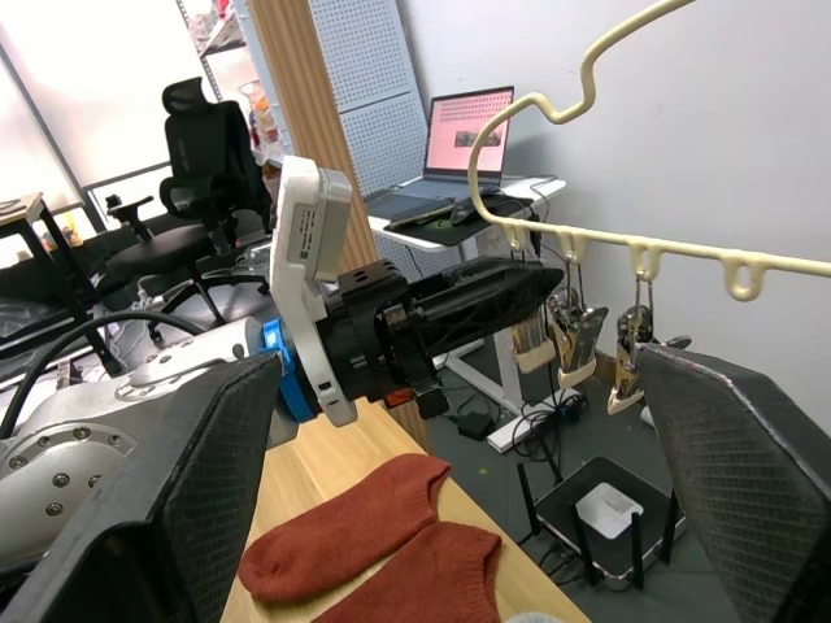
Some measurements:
### Can I get the width of the red sock near x=318, y=550?
~6.6 centimetres

### What depth does the camera see the laptop near x=460, y=116 at?
~136.6 centimetres

### Camera distance of the red sock near x=318, y=550?
~40.8 centimetres

### How far does the red sock near x=318, y=550 extend at its longest?
~18.3 centimetres

### How far would I have to move to get from the laptop near x=460, y=116 to the red sock near x=318, y=550 in a straight line?
~121.1 centimetres

